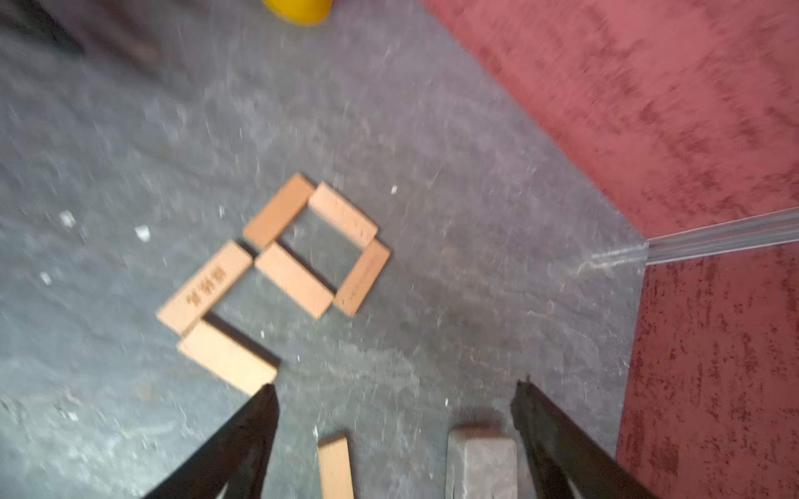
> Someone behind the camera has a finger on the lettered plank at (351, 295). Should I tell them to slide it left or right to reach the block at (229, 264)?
left
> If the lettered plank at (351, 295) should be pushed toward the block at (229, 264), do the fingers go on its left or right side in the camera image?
right
